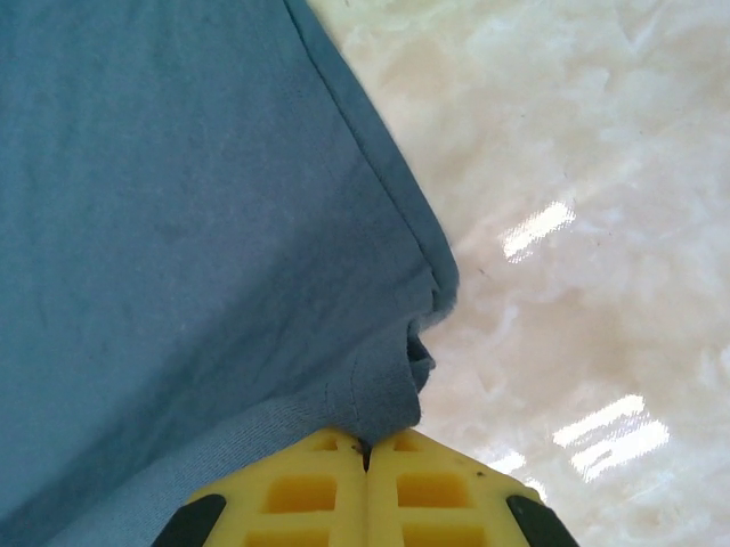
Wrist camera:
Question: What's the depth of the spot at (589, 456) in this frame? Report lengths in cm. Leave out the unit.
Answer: 18.6

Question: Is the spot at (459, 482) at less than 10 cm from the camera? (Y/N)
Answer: Y.

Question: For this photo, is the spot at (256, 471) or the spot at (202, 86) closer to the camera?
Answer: spot at (256, 471)

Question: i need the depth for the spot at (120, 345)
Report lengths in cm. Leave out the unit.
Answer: 24.0

